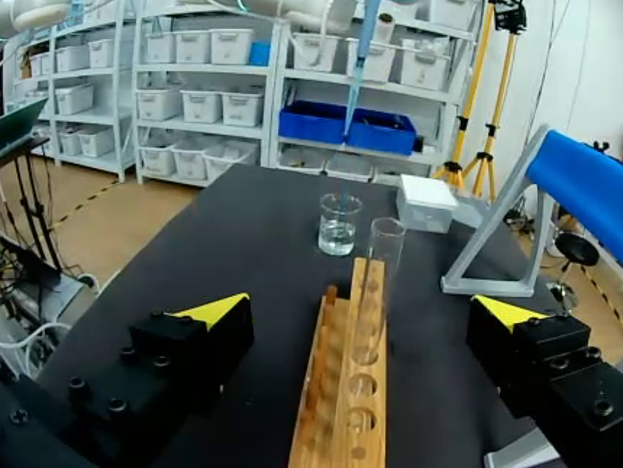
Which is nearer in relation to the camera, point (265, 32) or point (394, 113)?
point (265, 32)

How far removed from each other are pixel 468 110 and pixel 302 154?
3.976 feet

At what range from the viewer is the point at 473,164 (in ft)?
5.987

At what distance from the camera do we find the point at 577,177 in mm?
212

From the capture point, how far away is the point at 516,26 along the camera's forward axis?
1.251m

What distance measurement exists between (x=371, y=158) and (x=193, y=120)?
4.452 feet

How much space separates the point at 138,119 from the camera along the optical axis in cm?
198.7

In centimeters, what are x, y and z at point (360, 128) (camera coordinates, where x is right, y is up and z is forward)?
(27.6, 61.7, 169.6)

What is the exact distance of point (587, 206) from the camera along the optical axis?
0.630ft

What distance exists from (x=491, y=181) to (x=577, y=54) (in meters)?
1.542

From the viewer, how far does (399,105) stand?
213.8 centimetres

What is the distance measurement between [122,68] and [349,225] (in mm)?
2648

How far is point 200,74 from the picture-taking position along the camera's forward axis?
220.0 centimetres

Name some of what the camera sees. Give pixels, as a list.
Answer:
- beaker (339, 223)

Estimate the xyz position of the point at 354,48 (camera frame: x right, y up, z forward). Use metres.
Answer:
(0.207, 1.019, 1.456)

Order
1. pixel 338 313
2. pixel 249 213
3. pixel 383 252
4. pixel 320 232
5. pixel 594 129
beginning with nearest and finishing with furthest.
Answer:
pixel 383 252, pixel 338 313, pixel 320 232, pixel 249 213, pixel 594 129

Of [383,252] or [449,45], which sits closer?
[383,252]

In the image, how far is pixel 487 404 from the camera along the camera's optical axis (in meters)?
0.256
